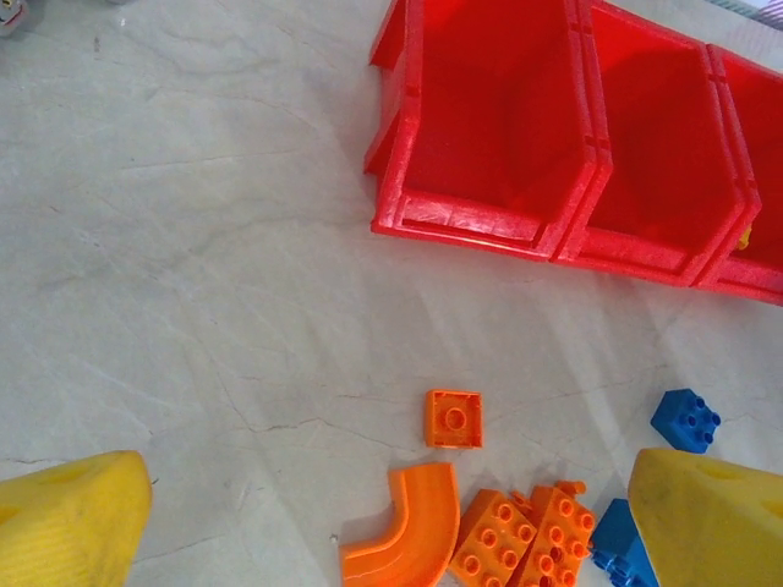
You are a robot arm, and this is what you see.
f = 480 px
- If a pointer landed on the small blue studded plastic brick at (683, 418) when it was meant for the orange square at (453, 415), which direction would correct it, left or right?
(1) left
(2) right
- (1) left
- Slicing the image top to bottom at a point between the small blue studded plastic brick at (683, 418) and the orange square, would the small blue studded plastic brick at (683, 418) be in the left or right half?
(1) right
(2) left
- (1) right
